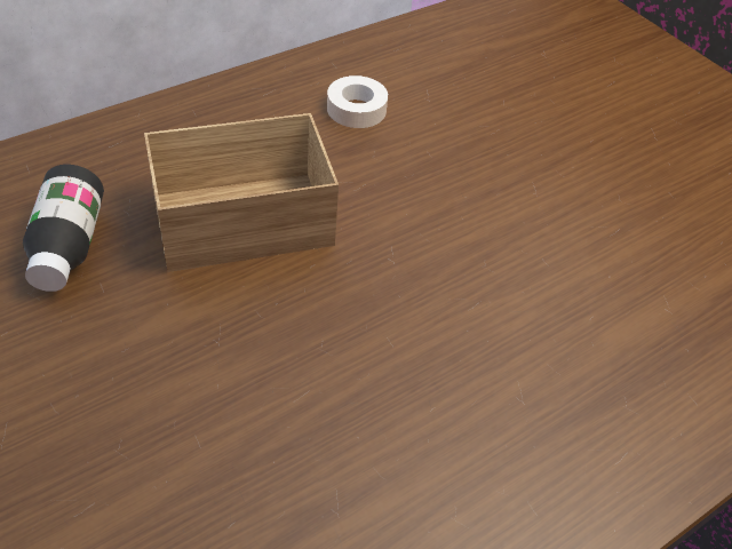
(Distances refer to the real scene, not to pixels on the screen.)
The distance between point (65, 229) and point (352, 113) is 29.9 centimetres.
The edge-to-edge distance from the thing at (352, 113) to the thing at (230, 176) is 8.0 centimetres.
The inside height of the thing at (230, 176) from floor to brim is 6.7 centimetres.
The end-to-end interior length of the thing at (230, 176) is 13.5 centimetres.
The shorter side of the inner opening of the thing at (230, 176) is 8.8 centimetres.
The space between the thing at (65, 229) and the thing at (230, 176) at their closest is 4.0 centimetres.
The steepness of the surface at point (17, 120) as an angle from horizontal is 90 deg.
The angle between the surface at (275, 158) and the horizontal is 90 deg.
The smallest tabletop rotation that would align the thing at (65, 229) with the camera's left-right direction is 89 deg.
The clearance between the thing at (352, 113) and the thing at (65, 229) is 23.6 centimetres.
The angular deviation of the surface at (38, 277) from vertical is 0 deg.
